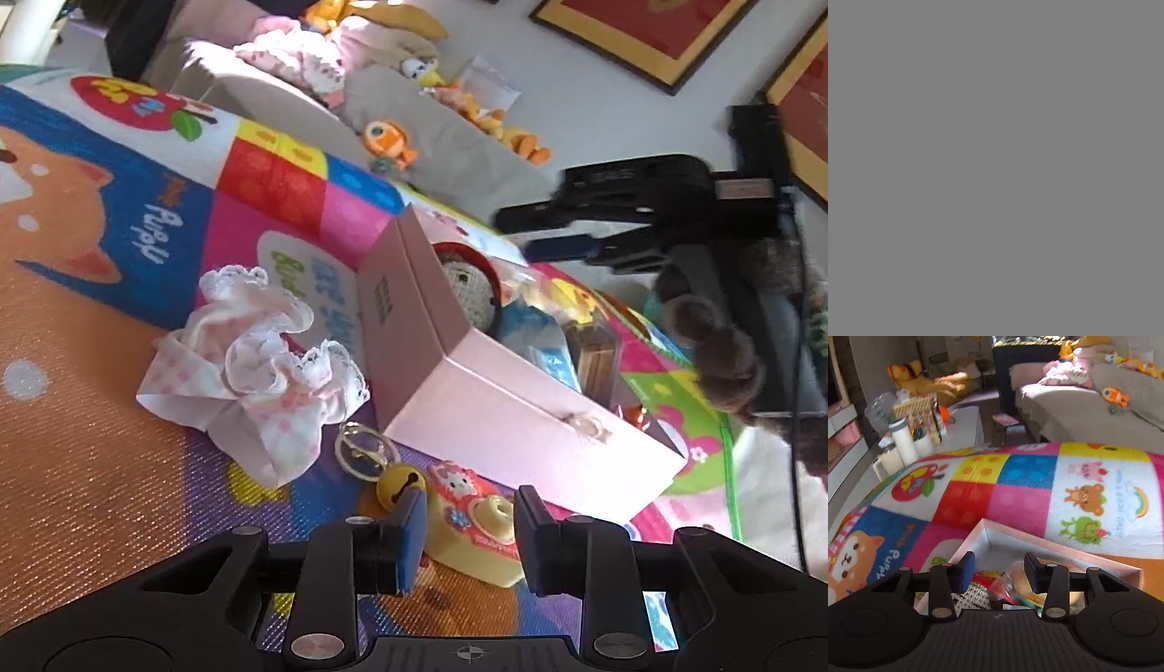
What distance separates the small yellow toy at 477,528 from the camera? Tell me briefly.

Somewhere near 19.1 centimetres.

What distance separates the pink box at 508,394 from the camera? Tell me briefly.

Somewhere near 23.5 centimetres.

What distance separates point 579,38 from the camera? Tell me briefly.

Somewhere near 157.4 centimetres.

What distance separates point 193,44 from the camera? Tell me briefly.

Somewhere near 151.1 centimetres.

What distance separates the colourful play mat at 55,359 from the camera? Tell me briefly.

Somewhere near 14.3 centimetres.

